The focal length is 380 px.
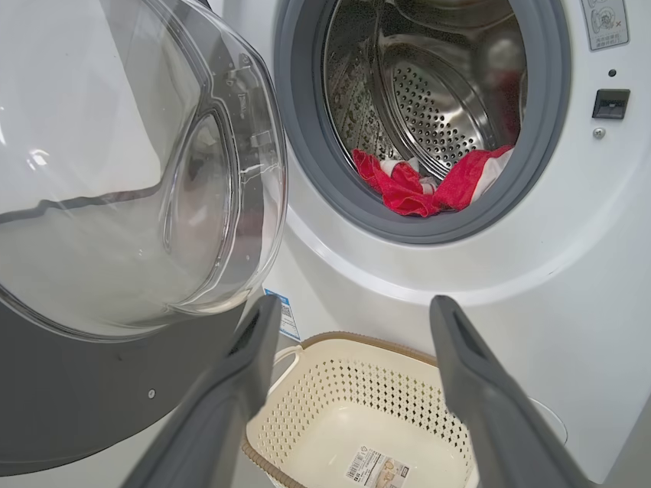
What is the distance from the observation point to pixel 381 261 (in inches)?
20.81

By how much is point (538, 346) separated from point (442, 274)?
5.42 inches

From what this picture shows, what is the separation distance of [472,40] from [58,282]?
715mm

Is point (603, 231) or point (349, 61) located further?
point (349, 61)

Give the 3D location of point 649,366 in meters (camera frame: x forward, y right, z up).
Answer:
(0.333, 0.313, -0.117)

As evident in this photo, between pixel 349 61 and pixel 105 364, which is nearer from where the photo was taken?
pixel 105 364

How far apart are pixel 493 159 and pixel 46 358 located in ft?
1.520

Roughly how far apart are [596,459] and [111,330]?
548mm

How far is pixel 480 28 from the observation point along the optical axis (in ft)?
2.136

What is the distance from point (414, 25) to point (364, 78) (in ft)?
0.428

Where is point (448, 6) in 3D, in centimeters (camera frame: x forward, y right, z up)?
(66.4, 21.1, 40.8)

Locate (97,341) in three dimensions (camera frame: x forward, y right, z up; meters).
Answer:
(0.266, -0.162, -0.070)

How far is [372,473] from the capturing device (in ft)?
1.723

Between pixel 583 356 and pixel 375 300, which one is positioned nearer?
pixel 583 356

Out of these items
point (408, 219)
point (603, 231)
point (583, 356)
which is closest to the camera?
point (603, 231)

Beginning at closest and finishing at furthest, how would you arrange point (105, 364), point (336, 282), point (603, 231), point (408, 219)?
1. point (105, 364)
2. point (603, 231)
3. point (408, 219)
4. point (336, 282)

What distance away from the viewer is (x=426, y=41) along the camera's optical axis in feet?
2.368

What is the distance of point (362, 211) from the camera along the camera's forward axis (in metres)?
0.519

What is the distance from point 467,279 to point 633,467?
37.2 centimetres

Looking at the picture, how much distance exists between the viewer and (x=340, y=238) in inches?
22.14

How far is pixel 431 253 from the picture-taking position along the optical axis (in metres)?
0.469

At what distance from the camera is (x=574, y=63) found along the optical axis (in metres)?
0.296

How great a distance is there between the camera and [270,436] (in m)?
0.532
